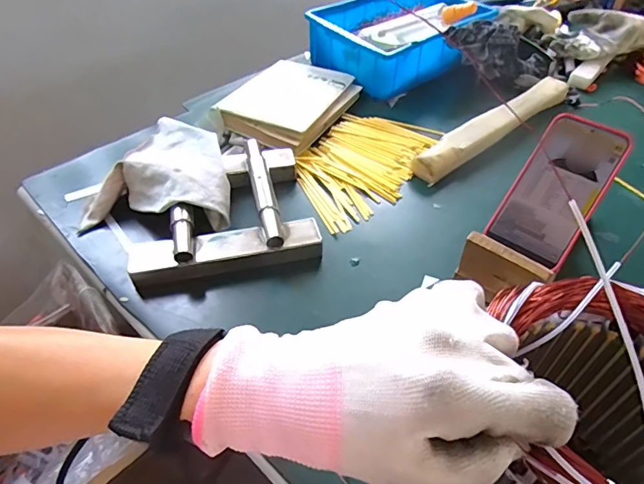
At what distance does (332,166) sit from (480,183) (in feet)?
0.628

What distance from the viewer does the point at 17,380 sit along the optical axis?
0.216m

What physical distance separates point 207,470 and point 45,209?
0.711 meters

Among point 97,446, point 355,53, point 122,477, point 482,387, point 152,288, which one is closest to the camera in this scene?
point 482,387

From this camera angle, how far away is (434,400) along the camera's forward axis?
0.169 meters

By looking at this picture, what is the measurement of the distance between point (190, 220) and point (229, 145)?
7.36 inches

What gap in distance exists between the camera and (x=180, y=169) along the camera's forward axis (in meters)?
0.514

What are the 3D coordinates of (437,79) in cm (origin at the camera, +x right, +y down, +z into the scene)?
(19.5, -27.5, 78.9)

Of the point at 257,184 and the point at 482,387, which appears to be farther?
the point at 257,184

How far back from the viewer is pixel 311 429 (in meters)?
0.187

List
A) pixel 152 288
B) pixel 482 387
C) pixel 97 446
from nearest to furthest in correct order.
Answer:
1. pixel 482 387
2. pixel 152 288
3. pixel 97 446

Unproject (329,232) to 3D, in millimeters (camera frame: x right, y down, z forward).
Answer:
(9, -11, 535)

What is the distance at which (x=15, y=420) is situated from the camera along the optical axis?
0.729 ft

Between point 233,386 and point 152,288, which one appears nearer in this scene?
point 233,386

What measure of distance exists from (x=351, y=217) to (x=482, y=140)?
0.218 meters

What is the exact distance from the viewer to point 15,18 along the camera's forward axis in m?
0.865

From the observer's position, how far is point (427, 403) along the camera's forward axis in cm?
17.0

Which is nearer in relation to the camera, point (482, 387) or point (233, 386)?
point (482, 387)

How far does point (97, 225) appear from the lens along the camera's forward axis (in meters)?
0.535

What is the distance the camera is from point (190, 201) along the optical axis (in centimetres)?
49.9

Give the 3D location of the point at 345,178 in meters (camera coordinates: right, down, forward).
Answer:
(0.030, -0.081, 0.597)

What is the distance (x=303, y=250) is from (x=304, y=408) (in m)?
0.313

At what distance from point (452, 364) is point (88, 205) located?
506 millimetres
